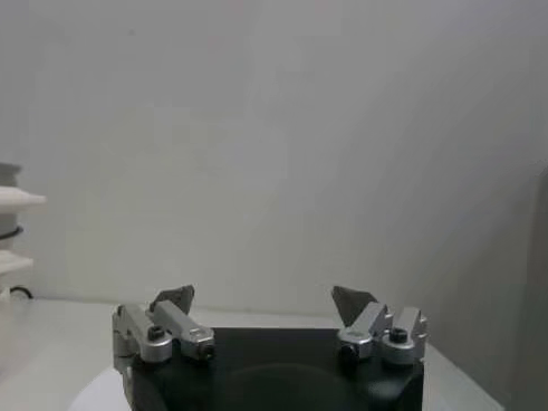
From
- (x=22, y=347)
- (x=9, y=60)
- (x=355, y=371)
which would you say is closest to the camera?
(x=355, y=371)

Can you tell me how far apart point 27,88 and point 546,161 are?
0.890m

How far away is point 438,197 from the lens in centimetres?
63.7

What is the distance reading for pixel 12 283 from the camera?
0.614m

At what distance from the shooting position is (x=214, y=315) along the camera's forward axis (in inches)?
23.05

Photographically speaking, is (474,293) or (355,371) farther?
(474,293)

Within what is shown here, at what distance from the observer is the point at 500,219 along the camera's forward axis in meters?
0.644

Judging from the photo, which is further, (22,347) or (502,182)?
(502,182)

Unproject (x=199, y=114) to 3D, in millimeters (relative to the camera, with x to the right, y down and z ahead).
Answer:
(-128, -154, 611)

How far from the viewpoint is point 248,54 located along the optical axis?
0.611 metres

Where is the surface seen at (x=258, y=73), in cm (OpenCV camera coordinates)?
(-2.8, -22.2, 61.2)

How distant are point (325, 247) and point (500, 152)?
13.09 inches

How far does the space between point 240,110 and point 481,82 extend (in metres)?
0.403

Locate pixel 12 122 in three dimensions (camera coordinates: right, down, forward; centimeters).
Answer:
(-45.5, -14.5, 59.9)

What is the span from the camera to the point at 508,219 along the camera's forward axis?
645 mm

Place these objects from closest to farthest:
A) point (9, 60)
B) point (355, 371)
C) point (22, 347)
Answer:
1. point (355, 371)
2. point (22, 347)
3. point (9, 60)

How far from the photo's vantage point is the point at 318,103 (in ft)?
2.030

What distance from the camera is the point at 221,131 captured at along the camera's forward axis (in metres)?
0.614

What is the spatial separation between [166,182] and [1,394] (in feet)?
1.215

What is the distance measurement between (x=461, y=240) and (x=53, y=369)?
0.629 metres

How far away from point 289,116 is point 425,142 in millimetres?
232

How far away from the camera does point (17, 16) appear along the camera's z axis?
0.593 m

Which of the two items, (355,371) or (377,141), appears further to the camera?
(377,141)
